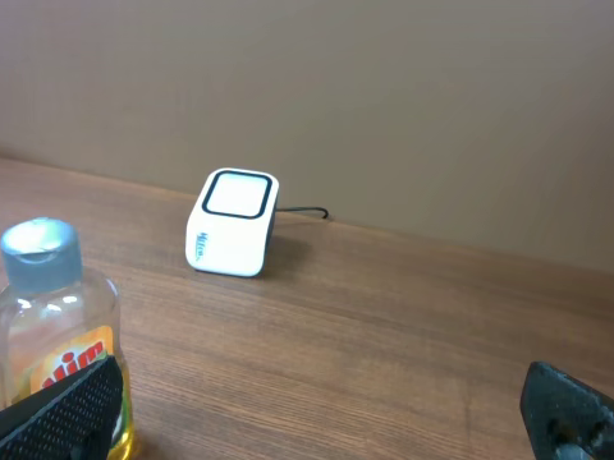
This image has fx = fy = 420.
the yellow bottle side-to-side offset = Left: 5.0 inches
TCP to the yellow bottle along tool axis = 3.5 inches
